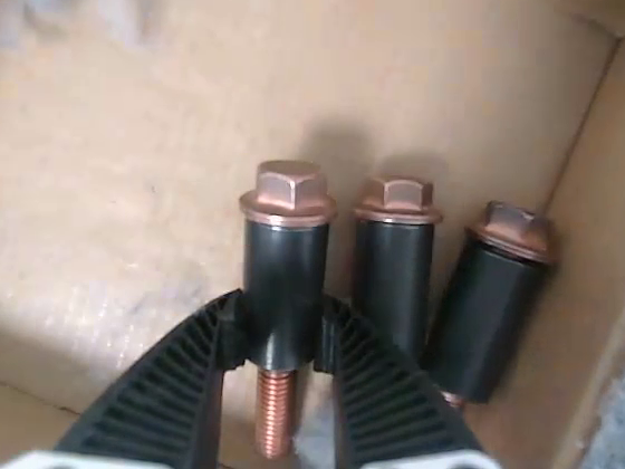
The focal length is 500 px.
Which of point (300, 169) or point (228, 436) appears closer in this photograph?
point (300, 169)

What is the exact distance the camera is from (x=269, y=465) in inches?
5.96

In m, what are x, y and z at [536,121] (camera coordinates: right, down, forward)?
(0.061, -0.031, 0.136)

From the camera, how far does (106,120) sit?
142 millimetres

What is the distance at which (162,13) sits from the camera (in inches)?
5.31

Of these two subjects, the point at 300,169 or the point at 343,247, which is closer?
the point at 300,169

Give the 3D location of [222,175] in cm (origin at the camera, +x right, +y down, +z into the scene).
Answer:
(-2.5, -1.7, 14.2)

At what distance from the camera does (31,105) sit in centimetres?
14.3

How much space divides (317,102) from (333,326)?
6.2cm

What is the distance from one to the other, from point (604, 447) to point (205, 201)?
13.1cm

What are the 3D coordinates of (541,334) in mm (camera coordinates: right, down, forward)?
(55, 24, 122)

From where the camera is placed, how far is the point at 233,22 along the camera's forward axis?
0.444 feet

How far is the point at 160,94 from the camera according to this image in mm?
140

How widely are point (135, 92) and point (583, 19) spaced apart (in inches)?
4.83

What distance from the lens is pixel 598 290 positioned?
0.107 m

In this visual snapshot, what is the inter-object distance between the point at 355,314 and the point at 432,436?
1.43 inches

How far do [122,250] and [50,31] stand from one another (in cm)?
6.4

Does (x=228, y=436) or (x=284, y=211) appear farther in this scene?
(x=228, y=436)

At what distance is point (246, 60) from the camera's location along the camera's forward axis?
0.449 feet

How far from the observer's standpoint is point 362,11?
0.133 meters

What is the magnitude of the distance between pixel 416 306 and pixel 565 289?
3.5 cm
